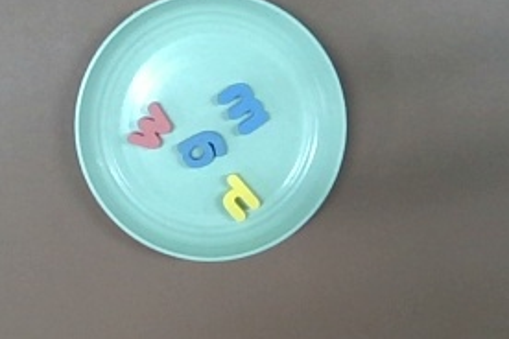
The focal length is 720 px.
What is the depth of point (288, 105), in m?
0.542
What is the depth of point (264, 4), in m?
0.507
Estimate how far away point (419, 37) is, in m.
0.541
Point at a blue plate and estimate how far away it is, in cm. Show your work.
Pixel: (211, 102)
Endpoints: (76, 126), (345, 126)
Apparent size = 345 − 76 = 269 px
True size ≈ 19.9 cm
Depth = focal length × true size ÷ apparent size = 720 × 19.9 ÷ 269 = 53.3 cm
